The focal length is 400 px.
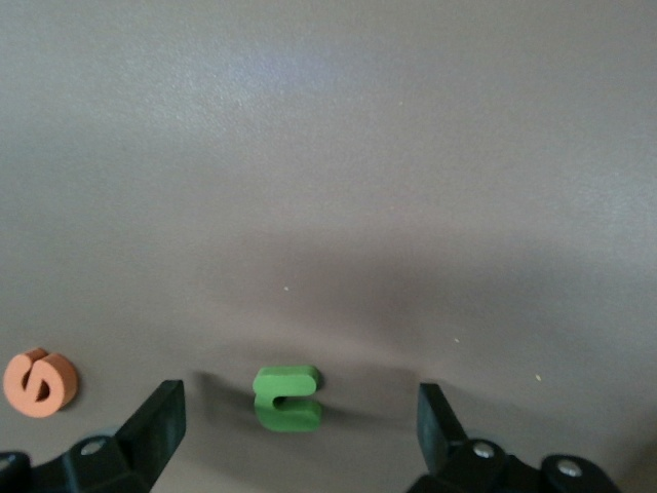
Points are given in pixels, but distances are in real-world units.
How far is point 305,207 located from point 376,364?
65 mm

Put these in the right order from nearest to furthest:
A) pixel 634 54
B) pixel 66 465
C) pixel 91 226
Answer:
pixel 66 465 → pixel 634 54 → pixel 91 226

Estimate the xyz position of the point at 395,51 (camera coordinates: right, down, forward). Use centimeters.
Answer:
(2.2, -6.8, 13.6)

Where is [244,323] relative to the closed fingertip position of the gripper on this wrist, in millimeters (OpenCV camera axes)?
(-23, -31, -10)

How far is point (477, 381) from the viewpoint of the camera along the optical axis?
15.0 centimetres

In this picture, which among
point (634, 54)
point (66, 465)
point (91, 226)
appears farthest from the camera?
point (91, 226)

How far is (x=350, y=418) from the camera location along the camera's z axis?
0.156 meters

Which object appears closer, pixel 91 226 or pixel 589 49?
pixel 589 49

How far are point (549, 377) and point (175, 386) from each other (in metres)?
0.138

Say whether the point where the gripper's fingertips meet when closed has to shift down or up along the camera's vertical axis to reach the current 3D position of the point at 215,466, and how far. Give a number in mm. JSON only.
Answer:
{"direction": "down", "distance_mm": 31}

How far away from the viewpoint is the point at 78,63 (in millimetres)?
145

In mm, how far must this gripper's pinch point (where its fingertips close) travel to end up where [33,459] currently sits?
122

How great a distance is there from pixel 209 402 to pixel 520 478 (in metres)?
0.114

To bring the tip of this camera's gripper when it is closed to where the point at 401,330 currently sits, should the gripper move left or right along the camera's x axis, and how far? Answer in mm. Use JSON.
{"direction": "right", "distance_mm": 37}

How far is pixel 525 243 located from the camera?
141 millimetres

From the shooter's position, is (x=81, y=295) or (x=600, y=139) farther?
(x=81, y=295)

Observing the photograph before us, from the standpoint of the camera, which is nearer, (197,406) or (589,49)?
(589,49)

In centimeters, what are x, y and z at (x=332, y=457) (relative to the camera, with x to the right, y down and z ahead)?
(0.0, 8.4, 15.9)

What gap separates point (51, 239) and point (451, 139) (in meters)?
0.157

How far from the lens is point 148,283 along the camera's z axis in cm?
15.5

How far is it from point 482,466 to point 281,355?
0.266 ft

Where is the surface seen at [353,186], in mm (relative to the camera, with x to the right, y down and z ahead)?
(8, -22, 143)

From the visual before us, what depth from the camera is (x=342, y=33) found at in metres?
0.137

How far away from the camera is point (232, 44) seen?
0.460 ft

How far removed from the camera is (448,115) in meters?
0.138

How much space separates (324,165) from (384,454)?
0.115 m

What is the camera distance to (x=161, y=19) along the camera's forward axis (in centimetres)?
14.1
